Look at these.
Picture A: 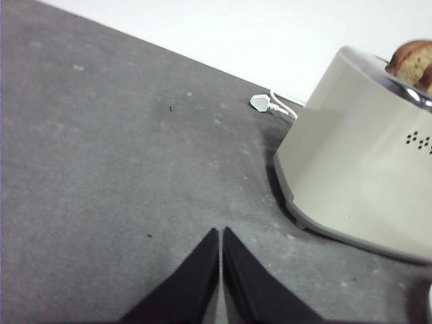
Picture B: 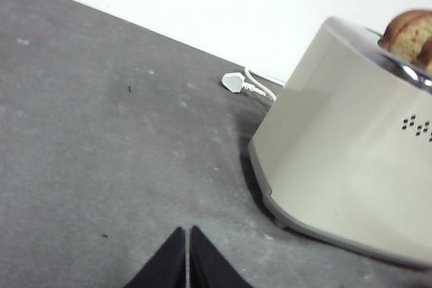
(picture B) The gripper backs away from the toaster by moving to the left.
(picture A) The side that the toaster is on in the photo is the right.
